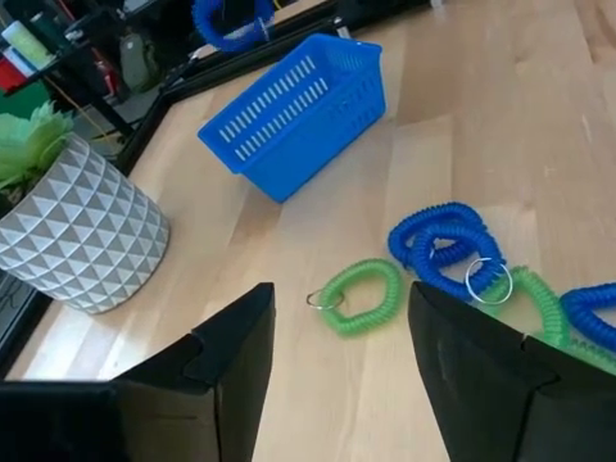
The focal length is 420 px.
> The green keychain near <362, 297> vs point <145, 176>: is the first one nearer the camera? Write 1 for yes and 0 for no.
1
> Which is nearest the camera out of point <194, 320> and point <91, 63>?
Point <194, 320>
> Depth reading at point <143, 352> in m?
About 0.33 m
